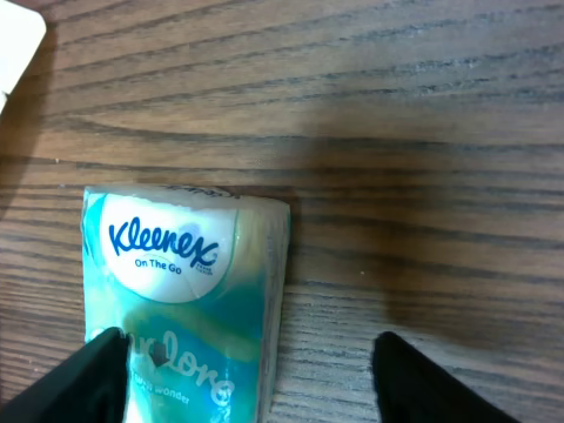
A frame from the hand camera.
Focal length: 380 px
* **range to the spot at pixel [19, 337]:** 0.145 m
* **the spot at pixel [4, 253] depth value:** 0.140 m
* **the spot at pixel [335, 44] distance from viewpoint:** 0.100 m
